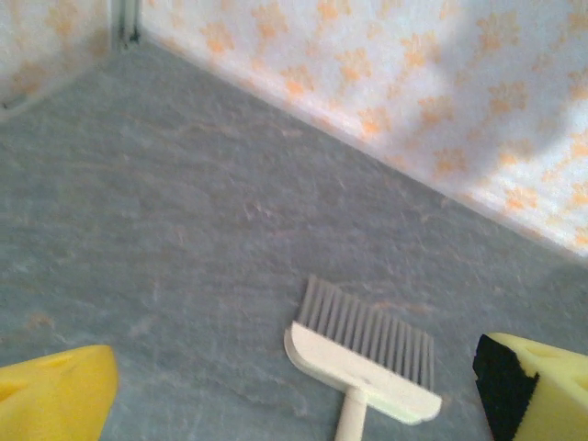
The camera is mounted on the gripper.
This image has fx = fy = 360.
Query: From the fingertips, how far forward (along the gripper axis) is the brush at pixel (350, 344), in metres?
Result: 0.208 metres
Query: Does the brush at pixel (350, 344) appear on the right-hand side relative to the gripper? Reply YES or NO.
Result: YES
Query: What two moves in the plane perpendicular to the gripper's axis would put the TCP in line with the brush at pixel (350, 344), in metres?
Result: right: 0.058 metres, then down: 0.202 metres
